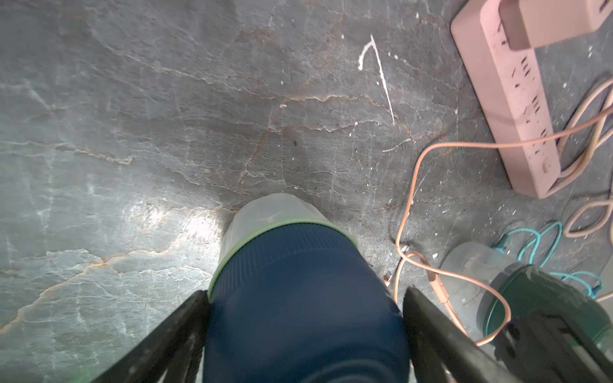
Distance from the claw tips to the green meat grinder near (x=537, y=298) is estimated at 229 millimeters.
The lateral and vertical move bringing the gripper in line with the pink power strip near (x=511, y=99) is 189 millimeters right and 63 millimeters up.
In camera coordinates, the pink power strip near (x=511, y=99) has a depth of 196 millimeters.
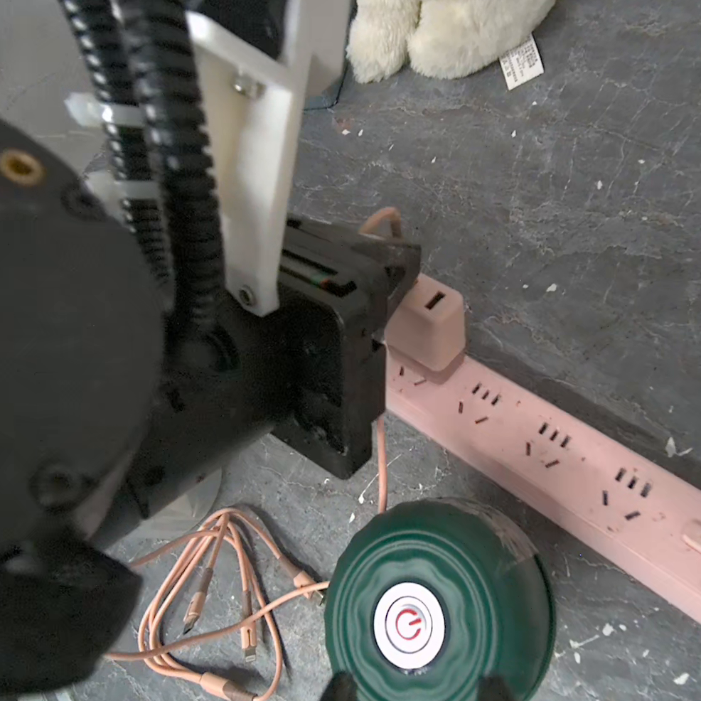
Distance from the claw tips to the pink strip is estimated at 153 millimeters.
The lateral and vertical move bringing the gripper in line with the pink cube is 3 millimeters right and 26 millimeters up.
In camera coordinates, the green grinder has a depth of 161 millimeters.
